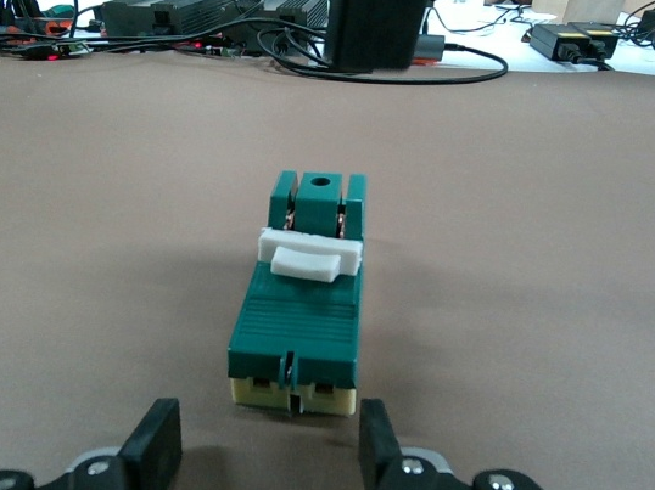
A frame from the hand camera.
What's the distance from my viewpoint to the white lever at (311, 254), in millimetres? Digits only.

174

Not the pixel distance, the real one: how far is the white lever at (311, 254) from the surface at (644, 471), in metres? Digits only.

0.129

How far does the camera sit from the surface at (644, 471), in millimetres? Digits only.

150

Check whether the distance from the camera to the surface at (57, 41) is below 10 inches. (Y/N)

N.

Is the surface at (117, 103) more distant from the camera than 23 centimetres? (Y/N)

Y.

